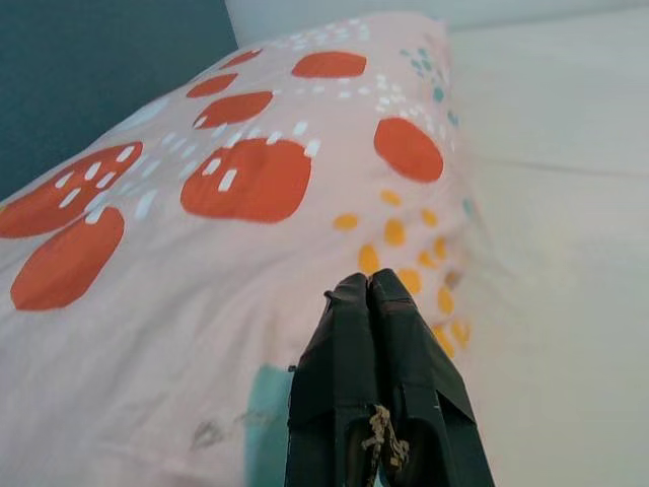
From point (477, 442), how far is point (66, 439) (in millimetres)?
114

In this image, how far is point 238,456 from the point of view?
11.3 centimetres

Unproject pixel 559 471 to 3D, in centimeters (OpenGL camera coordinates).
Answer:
(10.7, -10.5, -18.9)

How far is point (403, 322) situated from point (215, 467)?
0.072 meters

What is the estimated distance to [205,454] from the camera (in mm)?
114

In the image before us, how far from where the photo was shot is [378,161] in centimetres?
22.0

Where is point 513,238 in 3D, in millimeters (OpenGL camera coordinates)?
(141, 1, -306)

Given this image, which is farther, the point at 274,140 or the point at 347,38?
the point at 347,38

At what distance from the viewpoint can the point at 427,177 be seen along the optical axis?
0.225 m

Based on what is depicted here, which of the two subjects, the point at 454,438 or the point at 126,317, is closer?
the point at 454,438

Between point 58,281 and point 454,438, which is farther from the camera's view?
point 58,281

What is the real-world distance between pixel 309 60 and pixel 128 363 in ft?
0.856

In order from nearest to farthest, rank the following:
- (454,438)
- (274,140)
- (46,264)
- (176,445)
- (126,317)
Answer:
(454,438) → (176,445) → (126,317) → (46,264) → (274,140)

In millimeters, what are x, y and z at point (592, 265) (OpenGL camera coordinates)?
(178, -17, -272)

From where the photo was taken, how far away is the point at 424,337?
0.075 metres

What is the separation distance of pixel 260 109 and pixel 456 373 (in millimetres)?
222

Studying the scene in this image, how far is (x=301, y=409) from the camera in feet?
0.223

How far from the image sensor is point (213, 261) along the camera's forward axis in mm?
163

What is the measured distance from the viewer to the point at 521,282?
27.3 centimetres

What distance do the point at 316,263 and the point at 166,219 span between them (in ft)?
0.238

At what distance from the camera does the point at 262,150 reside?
0.217 m

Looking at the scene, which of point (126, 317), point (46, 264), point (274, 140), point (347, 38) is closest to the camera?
point (126, 317)
